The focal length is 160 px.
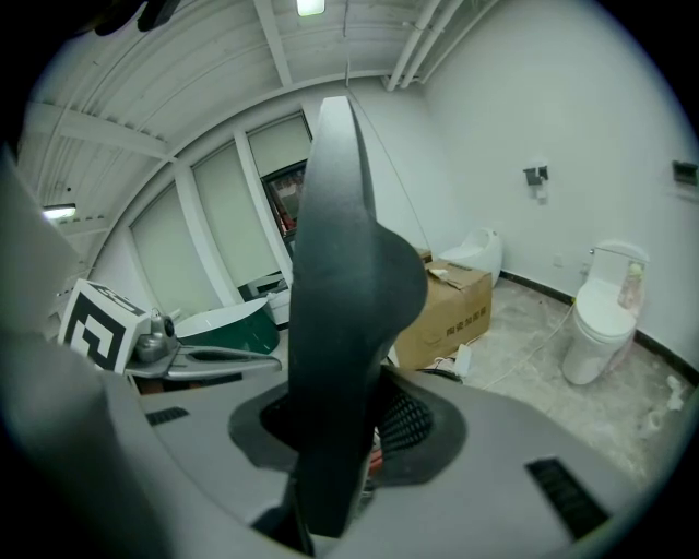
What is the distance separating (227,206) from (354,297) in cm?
236.3

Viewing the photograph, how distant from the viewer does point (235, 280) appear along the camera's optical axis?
6.306 feet

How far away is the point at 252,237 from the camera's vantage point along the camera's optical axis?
177.4cm

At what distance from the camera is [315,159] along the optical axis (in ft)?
0.243

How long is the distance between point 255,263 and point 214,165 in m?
1.396

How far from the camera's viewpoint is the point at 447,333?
88.7 cm

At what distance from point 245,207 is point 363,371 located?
2.233 metres

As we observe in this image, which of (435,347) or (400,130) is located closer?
(435,347)

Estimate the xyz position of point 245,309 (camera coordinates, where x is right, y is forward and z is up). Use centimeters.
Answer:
(-122.8, 170.5, -32.6)

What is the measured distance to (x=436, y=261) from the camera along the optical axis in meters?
1.350

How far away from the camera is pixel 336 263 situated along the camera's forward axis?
6.2 cm

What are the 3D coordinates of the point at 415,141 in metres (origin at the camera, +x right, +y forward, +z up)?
(0.741, 1.489, 1.617)

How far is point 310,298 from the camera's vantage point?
0.200ft

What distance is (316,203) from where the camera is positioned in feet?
0.221

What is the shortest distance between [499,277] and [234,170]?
331.8 centimetres

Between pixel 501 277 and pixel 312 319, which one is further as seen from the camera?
pixel 501 277

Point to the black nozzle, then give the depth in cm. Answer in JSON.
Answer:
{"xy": [347, 272], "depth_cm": 6.1}
